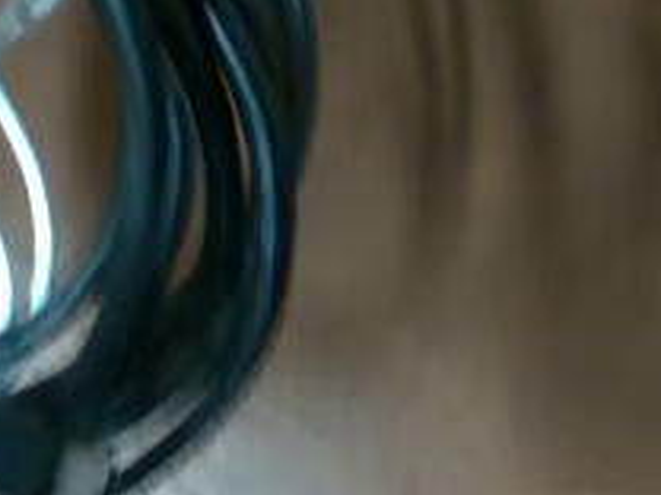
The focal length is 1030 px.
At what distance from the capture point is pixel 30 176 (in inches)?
10.31

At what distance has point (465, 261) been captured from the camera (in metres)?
0.253

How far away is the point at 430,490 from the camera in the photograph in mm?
245

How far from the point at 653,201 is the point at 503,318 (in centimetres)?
4.2

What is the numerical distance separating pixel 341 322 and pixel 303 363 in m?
0.013

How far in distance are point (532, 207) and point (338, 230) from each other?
4.4cm

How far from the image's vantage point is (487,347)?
249mm

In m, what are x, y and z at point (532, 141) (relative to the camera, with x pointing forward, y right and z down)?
(0.257, 0.045, -0.025)

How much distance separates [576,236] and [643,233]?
0.014m

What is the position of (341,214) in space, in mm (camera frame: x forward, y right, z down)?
(256, 2, -8)

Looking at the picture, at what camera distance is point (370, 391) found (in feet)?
0.816

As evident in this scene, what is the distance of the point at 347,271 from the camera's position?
254mm

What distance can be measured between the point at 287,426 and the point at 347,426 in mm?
14

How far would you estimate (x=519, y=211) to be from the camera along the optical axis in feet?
0.835

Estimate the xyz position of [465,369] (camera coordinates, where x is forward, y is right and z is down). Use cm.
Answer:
(24.9, 2.9, 2.8)

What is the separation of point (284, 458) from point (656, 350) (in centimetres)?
8.5

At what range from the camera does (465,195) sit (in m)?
0.256

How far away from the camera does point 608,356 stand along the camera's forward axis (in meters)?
0.248
